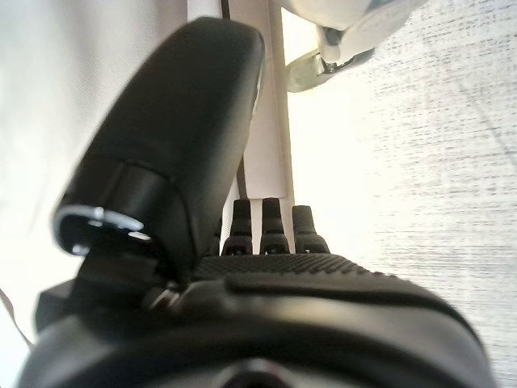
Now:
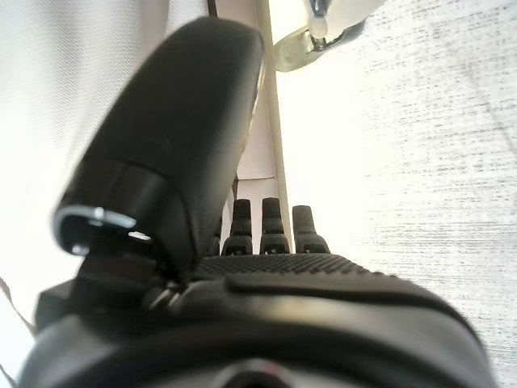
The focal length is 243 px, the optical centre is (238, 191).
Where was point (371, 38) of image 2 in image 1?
[381, 62]
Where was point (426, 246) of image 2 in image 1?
[439, 269]
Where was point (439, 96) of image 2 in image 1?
[450, 119]
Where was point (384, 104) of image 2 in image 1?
[395, 126]
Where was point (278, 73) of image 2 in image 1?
[289, 93]
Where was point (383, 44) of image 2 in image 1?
[393, 67]
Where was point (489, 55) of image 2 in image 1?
[500, 80]
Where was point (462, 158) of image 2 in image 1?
[474, 181]
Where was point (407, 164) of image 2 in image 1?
[418, 185]
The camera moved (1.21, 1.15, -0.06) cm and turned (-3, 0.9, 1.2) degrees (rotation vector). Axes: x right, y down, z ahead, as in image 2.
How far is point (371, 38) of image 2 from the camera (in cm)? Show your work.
Match in image 1: (381, 62)
Lens distortion: small
Corrected for the turn = (381, 62) rotated by (3, -0.9, -1.2) degrees = (377, 43)
Shift in x = 377 - 371 = 6 px, too small to triangulate
Depth by eye ≈ 50.5 cm
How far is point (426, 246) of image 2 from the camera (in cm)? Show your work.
Match in image 1: (439, 269)
Lens distortion: small
Corrected for the turn = (439, 269) rotated by (3, -0.9, -1.2) degrees = (431, 250)
Shift in x = 431 - 426 = 5 px, too small to triangulate
Depth by eye ≈ 59.8 cm
